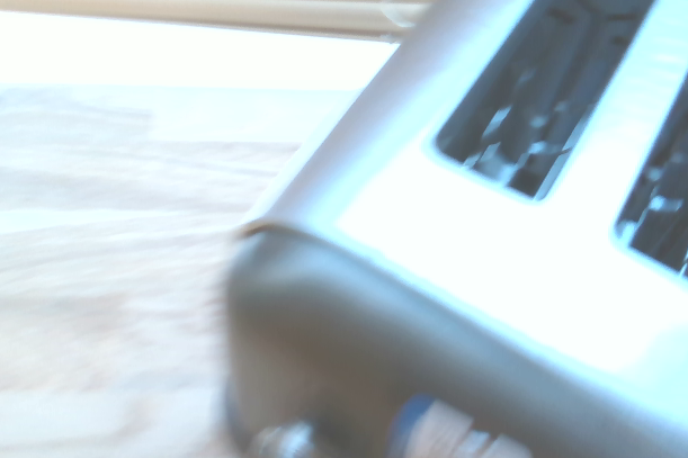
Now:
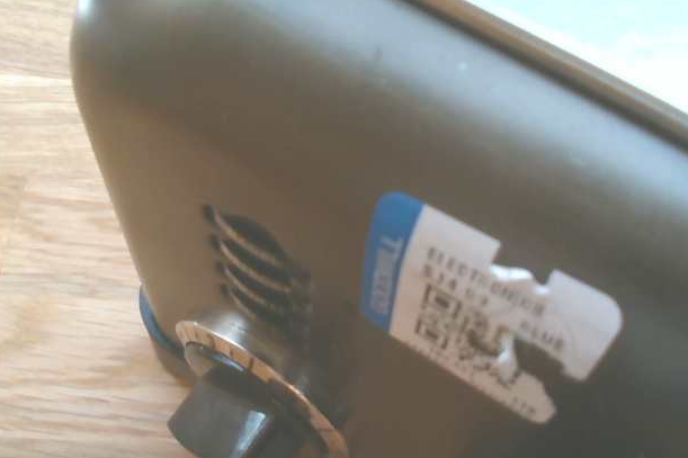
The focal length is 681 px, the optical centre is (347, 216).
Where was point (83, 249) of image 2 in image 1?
[172, 351]
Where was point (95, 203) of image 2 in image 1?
[178, 312]
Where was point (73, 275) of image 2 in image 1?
[166, 372]
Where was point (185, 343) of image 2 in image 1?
[272, 436]
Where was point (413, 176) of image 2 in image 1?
[429, 384]
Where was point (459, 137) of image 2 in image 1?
[450, 367]
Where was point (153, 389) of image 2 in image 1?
out of view
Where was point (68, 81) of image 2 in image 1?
[145, 214]
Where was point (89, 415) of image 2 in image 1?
out of view
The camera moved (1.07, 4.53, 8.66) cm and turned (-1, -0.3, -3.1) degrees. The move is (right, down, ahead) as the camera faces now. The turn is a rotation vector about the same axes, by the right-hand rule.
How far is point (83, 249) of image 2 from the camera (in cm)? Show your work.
Match in image 1: (172, 351)
Lens distortion: small
Corrected for the turn = (172, 351) rotated by (1, 0.3, 3.1) degrees = (170, 329)
Shift in x = 170 − 83 = 87 px
Pixels from centre = 170 − 347 = -177 px
Depth = (focal length × move right − pixels from centre × move ahead) ÷ shift = (681 × 1.07 − (-177) × 8.66) ÷ 87 = (728.67 − (-1532.82)) ÷ 87 = 2261.49 ÷ 87 = 26.0 cm
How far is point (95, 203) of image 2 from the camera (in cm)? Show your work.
Match in image 1: (178, 312)
Lens distortion: small
Corrected for the turn = (178, 312) rotated by (1, 0.3, 3.1) degrees = (178, 291)
Shift in y = 291 − 203 = 88 px
Pixels from centre = 291 − 216 = 75 px
Depth = (focal length × move down − pixels from centre × move ahead) ÷ shift = (681 × 4.53 − 75 × 8.66) ÷ 88 = (3084.93 − 649.5) ÷ 88 = 2435.43 ÷ 88 = 27.7 cm
